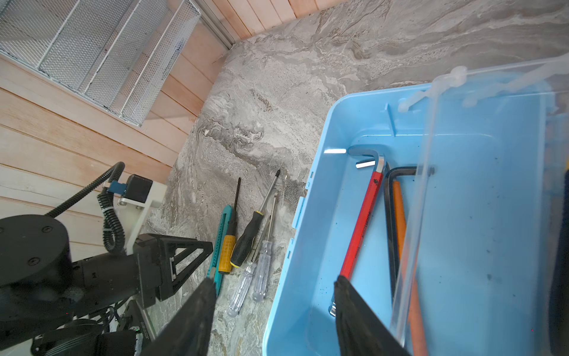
to get centred horizontally in the frame, the black hex key seen at x=389, y=216 needs to go left.
The red hex key seen at x=361, y=216 is, relative to the gripper in this image, on the right.
